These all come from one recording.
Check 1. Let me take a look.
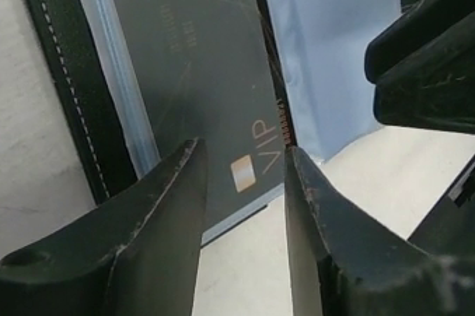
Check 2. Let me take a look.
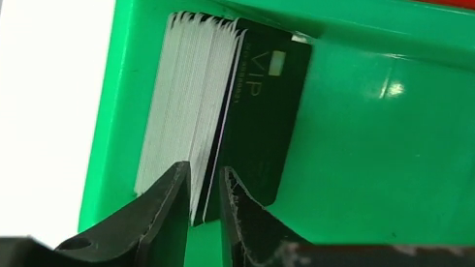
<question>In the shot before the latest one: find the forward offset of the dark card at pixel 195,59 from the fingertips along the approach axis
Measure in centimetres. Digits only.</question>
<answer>3.5</answer>
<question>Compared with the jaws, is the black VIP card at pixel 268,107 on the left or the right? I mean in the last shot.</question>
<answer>right</answer>
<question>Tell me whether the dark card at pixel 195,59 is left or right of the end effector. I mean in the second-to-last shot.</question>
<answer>left</answer>
